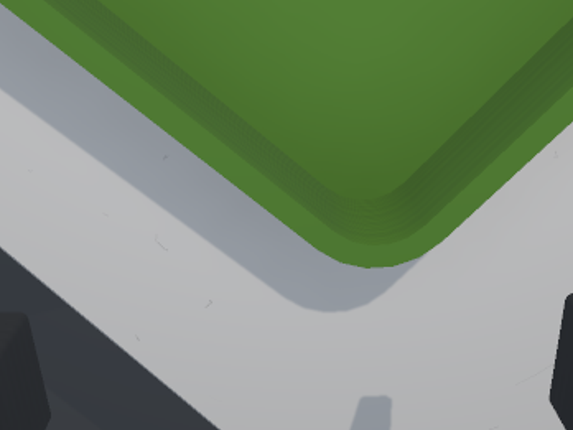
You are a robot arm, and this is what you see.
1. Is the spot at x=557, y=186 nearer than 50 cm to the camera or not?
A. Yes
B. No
A
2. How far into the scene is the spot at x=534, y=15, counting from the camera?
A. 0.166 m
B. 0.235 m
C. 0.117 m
A
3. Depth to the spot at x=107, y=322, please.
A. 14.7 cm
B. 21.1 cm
B
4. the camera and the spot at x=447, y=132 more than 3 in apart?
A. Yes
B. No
A
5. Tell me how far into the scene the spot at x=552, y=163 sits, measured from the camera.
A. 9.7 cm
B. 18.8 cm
B
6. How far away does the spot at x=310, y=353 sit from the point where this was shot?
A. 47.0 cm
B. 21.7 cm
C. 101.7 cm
B
